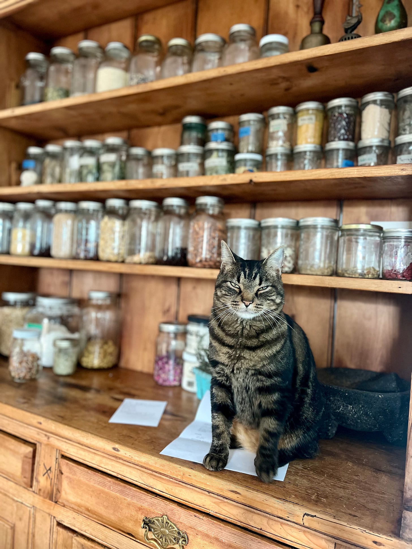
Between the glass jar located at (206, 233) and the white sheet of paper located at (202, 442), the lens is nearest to the white sheet of paper.
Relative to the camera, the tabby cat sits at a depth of eight hundred sixty-three millimetres.
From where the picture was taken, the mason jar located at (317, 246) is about one thousand fifty-eight millimetres away.
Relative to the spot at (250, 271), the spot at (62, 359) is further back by four hundred eleven millimetres.
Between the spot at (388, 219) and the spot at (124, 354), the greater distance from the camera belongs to the spot at (124, 354).
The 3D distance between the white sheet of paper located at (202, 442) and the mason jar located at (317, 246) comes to four hundred fifty-one millimetres.
